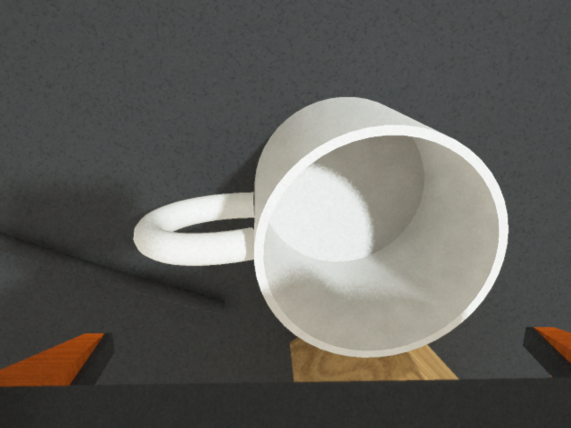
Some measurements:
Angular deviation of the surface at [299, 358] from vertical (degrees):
0
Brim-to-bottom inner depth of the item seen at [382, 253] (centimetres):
6.1
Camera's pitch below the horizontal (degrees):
68
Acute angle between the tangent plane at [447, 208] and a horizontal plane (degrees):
90
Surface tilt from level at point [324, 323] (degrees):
90
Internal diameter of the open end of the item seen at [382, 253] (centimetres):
6.9
